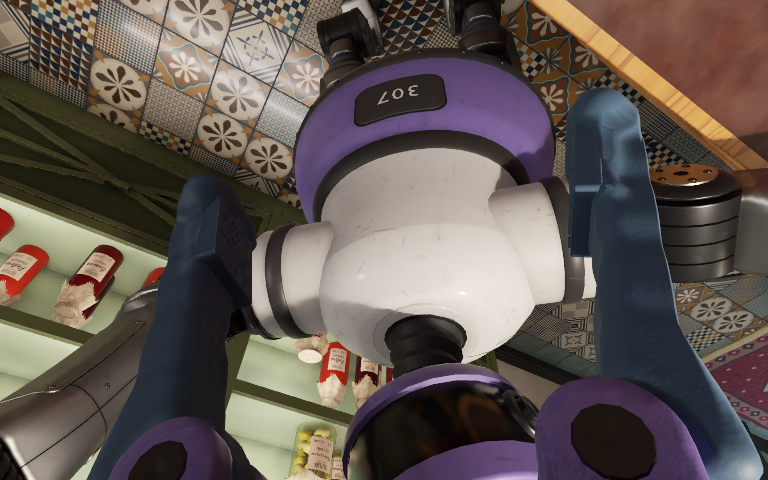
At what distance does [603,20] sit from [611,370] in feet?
1.42

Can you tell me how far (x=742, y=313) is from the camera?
7.645ft

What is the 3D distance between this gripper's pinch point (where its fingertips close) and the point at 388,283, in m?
0.25

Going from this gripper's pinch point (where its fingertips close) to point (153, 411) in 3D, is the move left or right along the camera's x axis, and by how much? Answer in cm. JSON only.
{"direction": "left", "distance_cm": 4.4}

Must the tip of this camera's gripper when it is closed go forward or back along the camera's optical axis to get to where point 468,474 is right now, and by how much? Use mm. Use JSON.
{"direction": "forward", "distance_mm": 94}

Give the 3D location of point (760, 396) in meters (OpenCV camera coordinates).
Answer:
(2.534, 1.053, 2.864)

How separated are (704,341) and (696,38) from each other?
2751 mm

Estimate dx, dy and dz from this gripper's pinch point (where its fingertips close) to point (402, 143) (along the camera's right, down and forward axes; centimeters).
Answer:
(1.8, -8.6, 34.0)

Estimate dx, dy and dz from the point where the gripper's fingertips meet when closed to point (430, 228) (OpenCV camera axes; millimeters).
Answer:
(39, 11, 251)

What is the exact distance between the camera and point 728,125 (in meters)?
0.46

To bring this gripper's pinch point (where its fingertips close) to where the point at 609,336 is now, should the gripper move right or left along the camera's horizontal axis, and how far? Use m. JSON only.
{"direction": "right", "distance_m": 0.032}

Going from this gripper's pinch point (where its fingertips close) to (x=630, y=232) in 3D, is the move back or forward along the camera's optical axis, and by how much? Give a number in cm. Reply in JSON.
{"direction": "back", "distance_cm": 5.4}

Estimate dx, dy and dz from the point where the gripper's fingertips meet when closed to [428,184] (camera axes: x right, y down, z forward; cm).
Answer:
(4.2, -3.5, 29.4)

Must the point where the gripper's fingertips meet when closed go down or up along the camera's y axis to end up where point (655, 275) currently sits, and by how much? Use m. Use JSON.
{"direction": "down", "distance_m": 0.027}

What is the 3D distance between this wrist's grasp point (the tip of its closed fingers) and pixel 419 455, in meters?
0.19

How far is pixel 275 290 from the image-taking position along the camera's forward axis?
43.1 centimetres

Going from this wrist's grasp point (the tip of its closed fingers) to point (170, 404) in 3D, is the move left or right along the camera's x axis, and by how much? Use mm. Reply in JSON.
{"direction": "left", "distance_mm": 41}

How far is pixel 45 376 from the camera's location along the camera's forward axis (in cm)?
29.7

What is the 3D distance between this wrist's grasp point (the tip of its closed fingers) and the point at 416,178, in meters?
0.31

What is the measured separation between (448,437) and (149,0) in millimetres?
1684
